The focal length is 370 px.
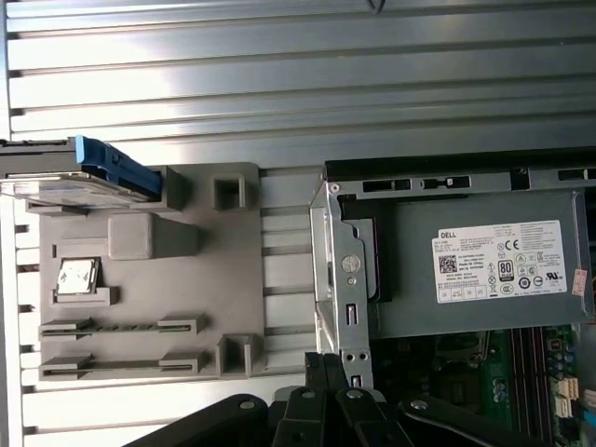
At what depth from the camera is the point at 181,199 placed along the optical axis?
0.36 metres

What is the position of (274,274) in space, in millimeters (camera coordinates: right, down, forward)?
(-24, 46, 369)

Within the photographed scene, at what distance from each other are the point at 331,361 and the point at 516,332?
0.933 ft

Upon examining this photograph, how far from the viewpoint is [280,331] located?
0.37m

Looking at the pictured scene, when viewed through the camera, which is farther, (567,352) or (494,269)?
(567,352)

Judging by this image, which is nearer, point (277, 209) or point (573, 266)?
point (573, 266)

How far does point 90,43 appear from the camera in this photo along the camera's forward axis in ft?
1.23

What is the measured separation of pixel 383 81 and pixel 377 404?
346 millimetres

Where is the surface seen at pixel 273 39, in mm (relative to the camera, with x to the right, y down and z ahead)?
(-26, -195, 379)

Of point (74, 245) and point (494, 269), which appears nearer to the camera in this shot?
point (494, 269)

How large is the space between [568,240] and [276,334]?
0.26 m

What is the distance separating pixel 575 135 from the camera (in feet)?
1.25

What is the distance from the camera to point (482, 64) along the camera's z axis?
381 millimetres

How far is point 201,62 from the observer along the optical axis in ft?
1.24

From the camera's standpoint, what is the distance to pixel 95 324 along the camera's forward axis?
35.8 cm

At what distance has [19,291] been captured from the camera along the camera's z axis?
365 millimetres

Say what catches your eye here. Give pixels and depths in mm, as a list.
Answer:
- ribbed worktop [280, 75]: 377 mm
- grey fixture tray [234, 280]: 363 mm
- grey power supply [466, 308]: 212 mm
- disk [70, 178]: 224 mm

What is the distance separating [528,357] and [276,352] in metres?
0.24
